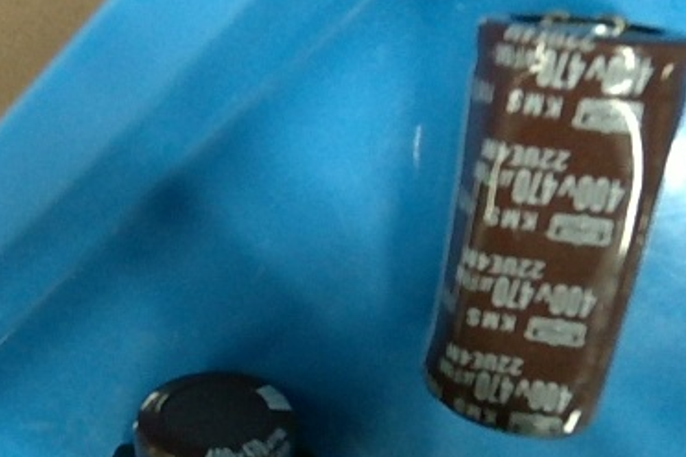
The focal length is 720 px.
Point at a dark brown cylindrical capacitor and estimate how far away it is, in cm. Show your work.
Pixel: (576, 104)
Edge pixels: (458, 196), (642, 247)
Size in the image = √((642 - 458)² + (247 - 196)²) = 191 px
Physical size ≈ 2.6 cm
Distance from the camera = focal length · physical size / size in the image = 720 · 2.6 / 191 = 9.8 cm
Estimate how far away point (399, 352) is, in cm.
13.9
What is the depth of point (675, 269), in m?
0.127
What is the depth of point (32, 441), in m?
0.158
